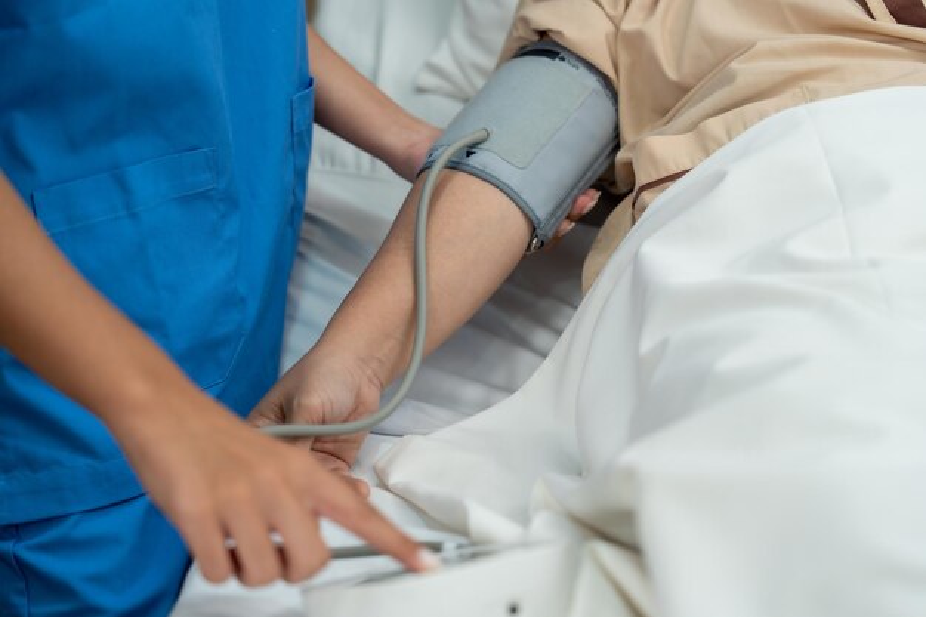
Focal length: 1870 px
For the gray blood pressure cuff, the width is 0.15 meters.
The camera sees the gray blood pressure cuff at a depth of 1.38 meters.
